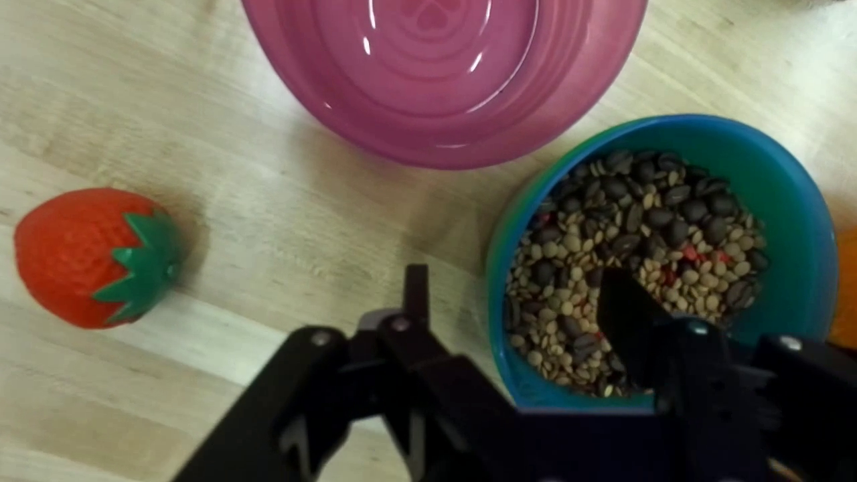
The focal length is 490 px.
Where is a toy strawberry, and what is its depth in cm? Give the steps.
Location: (94, 258)
Opposite edges: (64, 193), (137, 319)
Span in pixels = sqrt((137 - 64)**2 + (319 - 193)**2) = 146 px
Physical span ~ 4.4 cm
Distance from the camera = focal length * physical span / span in pixels = 490 * 4.4 / 146 = 14.8 cm
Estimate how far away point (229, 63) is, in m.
0.17
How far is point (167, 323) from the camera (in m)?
0.19
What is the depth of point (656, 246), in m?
0.18
